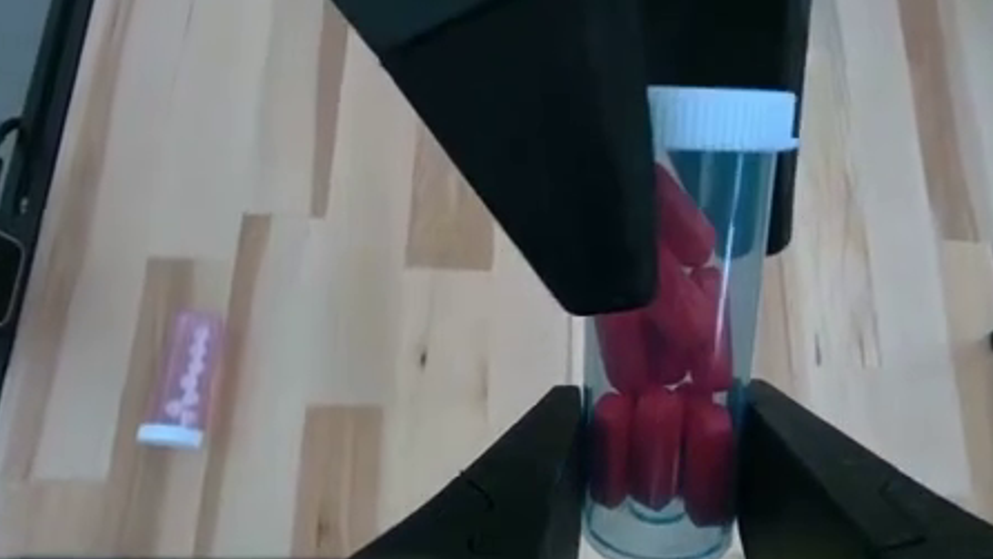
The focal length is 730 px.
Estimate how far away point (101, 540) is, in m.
0.329
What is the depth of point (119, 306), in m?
0.361
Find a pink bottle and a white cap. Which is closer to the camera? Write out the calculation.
Pink bottle: at (179, 415), depth ≈ 34.0 cm
White cap: at (738, 121), depth ≈ 8.8 cm
Depths: 8.8 < 34.0
Closer to the camera: white cap
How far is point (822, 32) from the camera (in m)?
0.468
